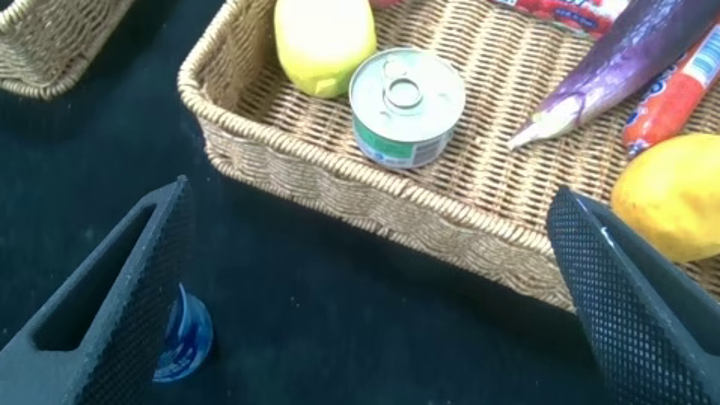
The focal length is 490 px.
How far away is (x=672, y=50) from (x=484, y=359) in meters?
0.216

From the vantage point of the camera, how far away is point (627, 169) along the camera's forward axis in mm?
285

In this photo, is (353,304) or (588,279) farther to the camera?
(353,304)

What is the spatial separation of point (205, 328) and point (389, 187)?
124mm

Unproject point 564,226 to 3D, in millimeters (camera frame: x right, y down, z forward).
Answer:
(48, 6, 119)

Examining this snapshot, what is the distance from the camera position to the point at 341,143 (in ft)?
1.040

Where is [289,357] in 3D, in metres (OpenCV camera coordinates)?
(-0.039, 0.085, 0.263)

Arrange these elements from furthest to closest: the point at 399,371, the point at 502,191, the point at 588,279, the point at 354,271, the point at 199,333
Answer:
the point at 502,191, the point at 354,271, the point at 399,371, the point at 199,333, the point at 588,279

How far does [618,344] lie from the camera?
0.307 ft

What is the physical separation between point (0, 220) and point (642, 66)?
39.9cm

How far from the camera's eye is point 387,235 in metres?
0.294

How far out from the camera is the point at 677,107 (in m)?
0.306

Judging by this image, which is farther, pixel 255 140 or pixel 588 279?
pixel 255 140

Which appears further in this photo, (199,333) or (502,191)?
(502,191)

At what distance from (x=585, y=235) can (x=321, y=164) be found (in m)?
0.150

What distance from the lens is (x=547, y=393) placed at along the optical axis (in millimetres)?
262

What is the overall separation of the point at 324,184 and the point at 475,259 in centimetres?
9.3

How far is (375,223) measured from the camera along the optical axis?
11.38 inches

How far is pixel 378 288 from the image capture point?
0.926 ft

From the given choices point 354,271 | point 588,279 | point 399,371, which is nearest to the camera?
point 588,279

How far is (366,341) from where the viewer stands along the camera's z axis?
0.269 m

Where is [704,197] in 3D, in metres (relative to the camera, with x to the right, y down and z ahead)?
(0.165, -0.002, 0.242)

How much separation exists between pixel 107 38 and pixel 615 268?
366 millimetres
